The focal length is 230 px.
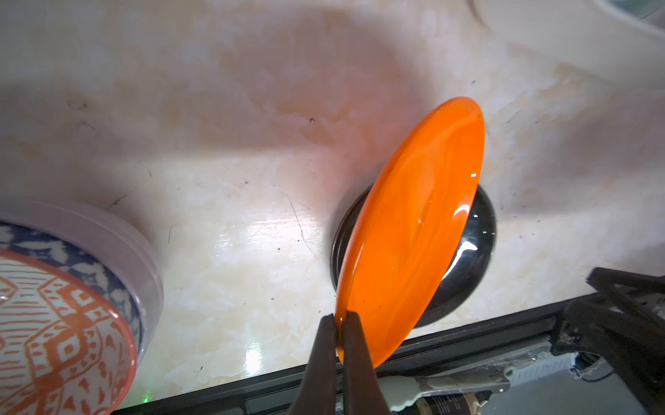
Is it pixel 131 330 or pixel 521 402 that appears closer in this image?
pixel 131 330

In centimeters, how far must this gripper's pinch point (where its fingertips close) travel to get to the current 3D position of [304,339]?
16.5

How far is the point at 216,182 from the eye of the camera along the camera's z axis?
17.1 centimetres

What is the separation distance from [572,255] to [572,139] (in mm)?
147

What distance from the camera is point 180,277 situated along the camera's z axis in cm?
18.6

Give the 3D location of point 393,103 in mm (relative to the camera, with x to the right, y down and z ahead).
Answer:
(46, -71, 183)

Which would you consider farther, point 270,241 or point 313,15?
point 270,241

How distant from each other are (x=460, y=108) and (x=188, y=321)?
249 millimetres

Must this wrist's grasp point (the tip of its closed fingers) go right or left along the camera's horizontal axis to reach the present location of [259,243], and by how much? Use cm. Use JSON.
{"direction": "left", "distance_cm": 6.2}

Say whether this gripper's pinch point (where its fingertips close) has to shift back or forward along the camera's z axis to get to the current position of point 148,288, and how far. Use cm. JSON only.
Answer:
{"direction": "forward", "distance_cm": 3.0}

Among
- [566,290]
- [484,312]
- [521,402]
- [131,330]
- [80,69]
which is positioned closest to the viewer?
[131,330]

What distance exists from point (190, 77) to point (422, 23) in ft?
0.539

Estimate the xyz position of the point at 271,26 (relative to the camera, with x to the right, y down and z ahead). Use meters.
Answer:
(-0.041, -0.104, 0.150)

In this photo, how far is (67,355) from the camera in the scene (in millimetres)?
133

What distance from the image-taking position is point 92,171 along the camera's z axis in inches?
5.96

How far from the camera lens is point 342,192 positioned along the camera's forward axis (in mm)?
196

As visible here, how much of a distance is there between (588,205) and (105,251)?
17.18 inches

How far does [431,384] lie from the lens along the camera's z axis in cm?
27.6

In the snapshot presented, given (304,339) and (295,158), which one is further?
(304,339)

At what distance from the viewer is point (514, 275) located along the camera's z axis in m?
0.278

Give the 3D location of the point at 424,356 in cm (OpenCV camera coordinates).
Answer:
(10.9, 17.9, 28.2)

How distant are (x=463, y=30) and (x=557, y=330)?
386mm

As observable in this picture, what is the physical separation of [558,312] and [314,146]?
0.400 m

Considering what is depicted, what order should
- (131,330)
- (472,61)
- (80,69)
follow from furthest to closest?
(472,61), (80,69), (131,330)

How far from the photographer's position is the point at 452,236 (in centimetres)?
16.8

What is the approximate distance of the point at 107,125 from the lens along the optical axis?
14.6 centimetres

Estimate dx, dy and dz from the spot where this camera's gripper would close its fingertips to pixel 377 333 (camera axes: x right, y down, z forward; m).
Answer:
(0.026, 0.025, 0.046)
